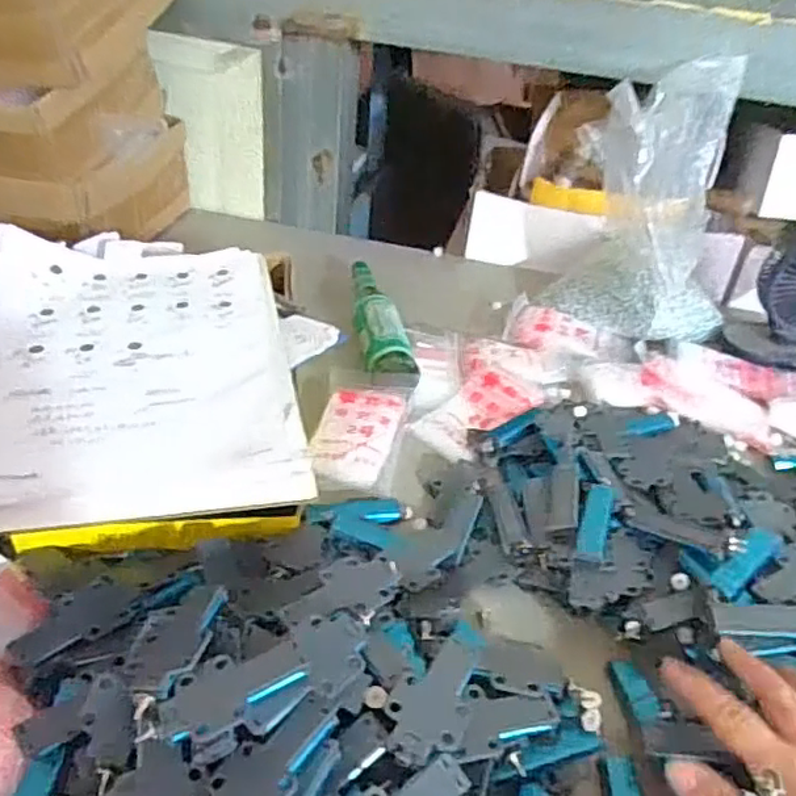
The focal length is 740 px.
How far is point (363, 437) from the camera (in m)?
0.663
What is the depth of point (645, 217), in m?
0.741
